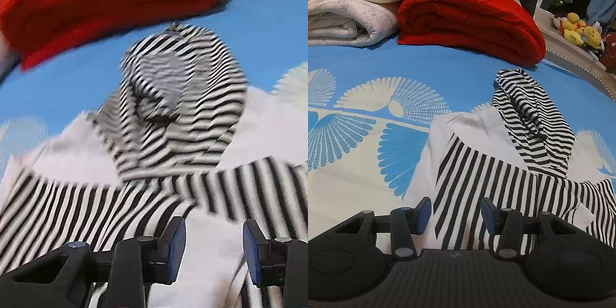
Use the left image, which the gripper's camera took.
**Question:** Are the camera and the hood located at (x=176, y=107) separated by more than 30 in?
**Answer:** Nope.

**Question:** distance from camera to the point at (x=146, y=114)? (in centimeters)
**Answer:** It's about 41.2 cm away.

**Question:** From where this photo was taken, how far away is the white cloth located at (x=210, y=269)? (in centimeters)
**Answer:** Looks like 24.2 cm.

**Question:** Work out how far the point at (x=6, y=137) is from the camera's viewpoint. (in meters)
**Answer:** 0.544 m or so.

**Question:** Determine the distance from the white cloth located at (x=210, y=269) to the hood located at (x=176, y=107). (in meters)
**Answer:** I get 0.222 m.

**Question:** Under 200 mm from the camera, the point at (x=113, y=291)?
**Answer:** Yep.

